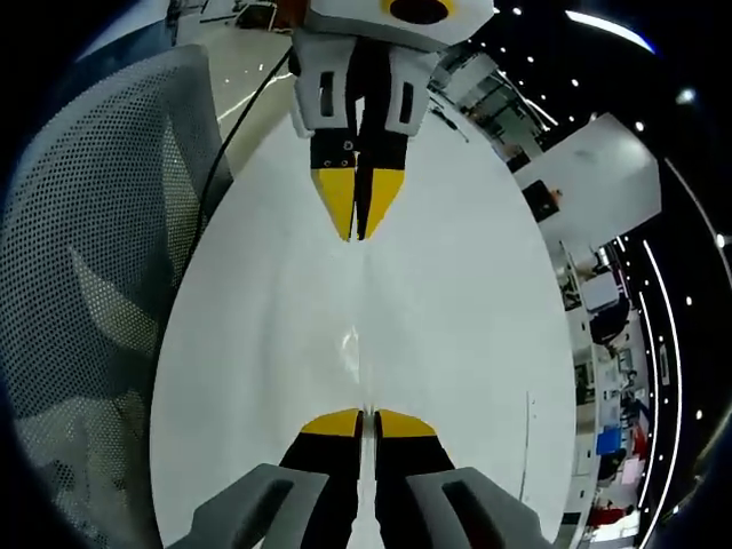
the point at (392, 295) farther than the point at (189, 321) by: 125 millimeters
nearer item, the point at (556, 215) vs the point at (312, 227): the point at (312, 227)
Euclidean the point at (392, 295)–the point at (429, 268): 90 millimeters
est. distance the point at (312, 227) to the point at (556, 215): 2576 millimeters
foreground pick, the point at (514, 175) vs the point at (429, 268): the point at (429, 268)
